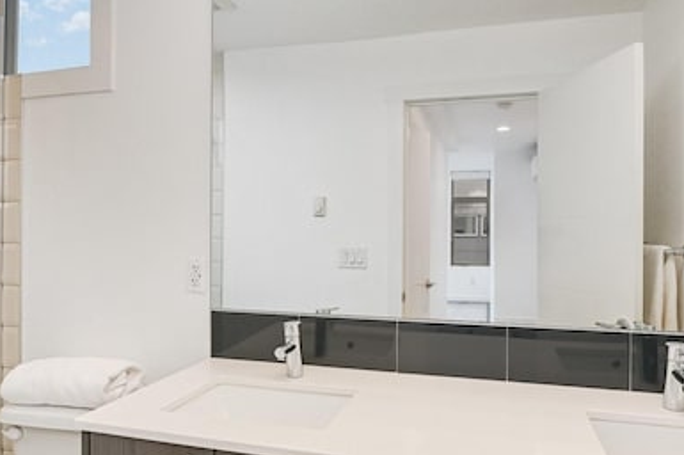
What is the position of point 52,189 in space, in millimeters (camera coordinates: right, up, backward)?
(-1072, 143, -1943)

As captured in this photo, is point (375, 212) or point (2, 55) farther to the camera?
point (2, 55)

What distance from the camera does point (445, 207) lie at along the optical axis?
161 cm

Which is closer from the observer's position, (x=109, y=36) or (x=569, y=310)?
(x=569, y=310)

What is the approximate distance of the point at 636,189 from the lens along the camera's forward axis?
1.41 meters

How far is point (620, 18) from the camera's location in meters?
1.41

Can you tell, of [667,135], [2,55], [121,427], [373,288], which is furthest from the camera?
[2,55]

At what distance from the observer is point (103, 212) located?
6.12 ft

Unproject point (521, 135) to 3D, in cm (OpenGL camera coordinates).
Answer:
(52, 26, -150)

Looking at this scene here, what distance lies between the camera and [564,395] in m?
1.37

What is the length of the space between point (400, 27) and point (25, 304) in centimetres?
169

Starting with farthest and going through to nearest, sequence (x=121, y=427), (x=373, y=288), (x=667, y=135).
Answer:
(x=373, y=288), (x=667, y=135), (x=121, y=427)

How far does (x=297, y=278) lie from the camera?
1707mm

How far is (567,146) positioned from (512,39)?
1.14ft

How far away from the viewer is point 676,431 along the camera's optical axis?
3.92 ft

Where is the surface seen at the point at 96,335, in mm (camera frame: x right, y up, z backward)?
(-880, -385, -1890)

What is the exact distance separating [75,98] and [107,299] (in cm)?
74

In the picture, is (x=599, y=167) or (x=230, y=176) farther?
(x=230, y=176)

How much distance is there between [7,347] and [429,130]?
1.77 meters

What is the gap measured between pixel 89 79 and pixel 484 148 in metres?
1.39

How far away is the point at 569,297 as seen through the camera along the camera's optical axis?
147 cm

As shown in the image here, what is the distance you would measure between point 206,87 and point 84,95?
505 millimetres

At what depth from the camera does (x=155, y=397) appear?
1.37 metres
